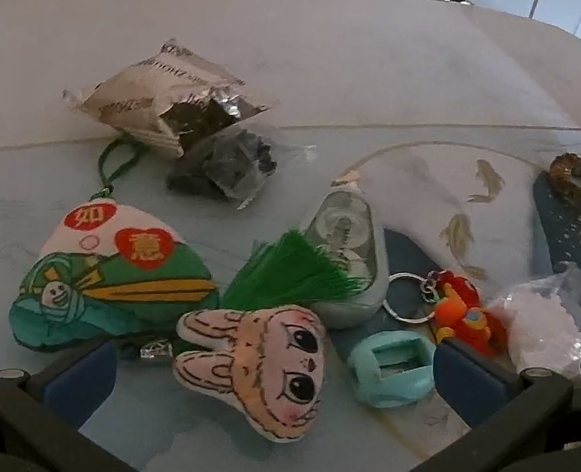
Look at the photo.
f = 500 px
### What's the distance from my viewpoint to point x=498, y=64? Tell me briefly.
Point x=498, y=64 appears at a camera distance of 46.2 cm.

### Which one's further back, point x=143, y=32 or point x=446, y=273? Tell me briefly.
Checking point x=143, y=32 against point x=446, y=273, the farther from the camera turns out to be point x=143, y=32.

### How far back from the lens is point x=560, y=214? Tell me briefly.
The depth of point x=560, y=214 is 30.1 cm.

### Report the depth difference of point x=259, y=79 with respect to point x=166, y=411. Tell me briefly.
The additional distance from the camera to point x=259, y=79, beyond point x=166, y=411, is 18.0 cm.

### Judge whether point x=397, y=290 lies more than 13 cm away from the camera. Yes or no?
yes

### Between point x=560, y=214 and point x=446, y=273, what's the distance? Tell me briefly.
Straight-line distance, point x=560, y=214 to point x=446, y=273: 12.6 cm.

